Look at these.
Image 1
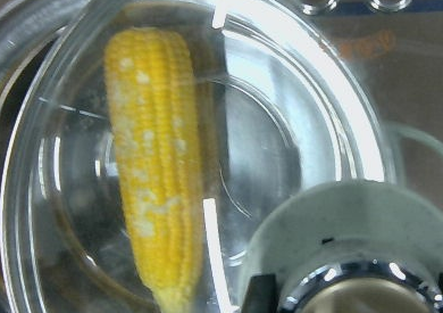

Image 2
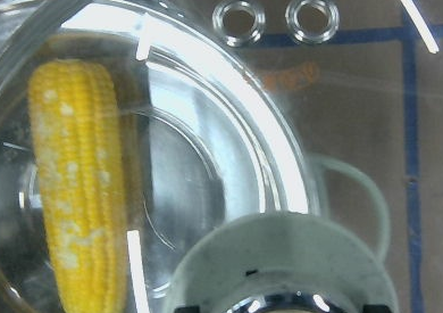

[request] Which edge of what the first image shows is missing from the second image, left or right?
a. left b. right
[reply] a.
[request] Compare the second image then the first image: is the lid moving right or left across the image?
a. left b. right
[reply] b.
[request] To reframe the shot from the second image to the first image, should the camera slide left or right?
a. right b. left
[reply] b.
